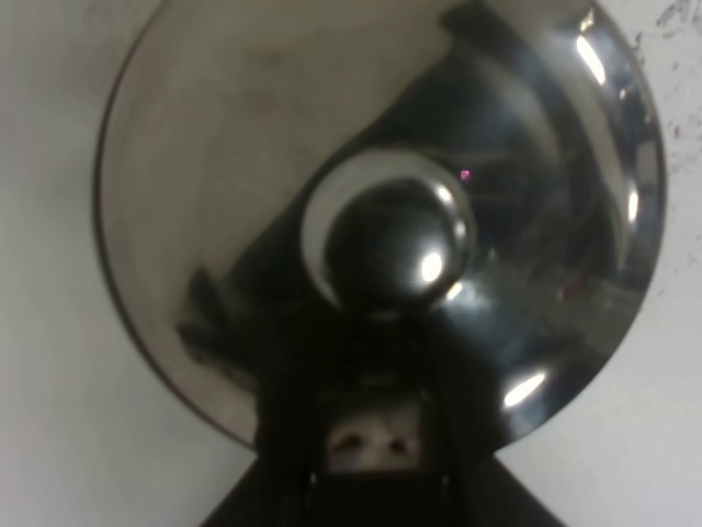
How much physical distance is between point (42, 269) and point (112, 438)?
0.173 ft

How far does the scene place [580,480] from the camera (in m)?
0.192

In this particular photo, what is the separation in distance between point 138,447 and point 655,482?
0.148m

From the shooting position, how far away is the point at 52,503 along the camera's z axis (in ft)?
0.663

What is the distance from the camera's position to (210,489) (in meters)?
0.196

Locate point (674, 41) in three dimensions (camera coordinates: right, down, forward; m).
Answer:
(0.079, -0.053, 0.164)

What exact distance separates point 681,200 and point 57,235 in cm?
16.5

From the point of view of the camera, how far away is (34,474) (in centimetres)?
20.0

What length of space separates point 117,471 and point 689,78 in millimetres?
188

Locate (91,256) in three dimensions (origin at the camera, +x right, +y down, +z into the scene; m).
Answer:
(-0.070, -0.001, 0.182)

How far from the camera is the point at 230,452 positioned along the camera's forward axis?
193mm

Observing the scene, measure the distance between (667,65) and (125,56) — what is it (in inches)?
5.29

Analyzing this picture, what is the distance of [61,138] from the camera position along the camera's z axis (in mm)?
177

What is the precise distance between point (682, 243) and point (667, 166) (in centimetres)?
2.1

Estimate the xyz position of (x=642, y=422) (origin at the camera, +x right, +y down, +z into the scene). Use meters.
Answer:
(0.081, 0.045, 0.187)

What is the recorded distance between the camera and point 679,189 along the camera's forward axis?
0.561 feet

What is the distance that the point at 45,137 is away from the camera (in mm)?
177

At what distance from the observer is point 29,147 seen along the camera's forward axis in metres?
0.178
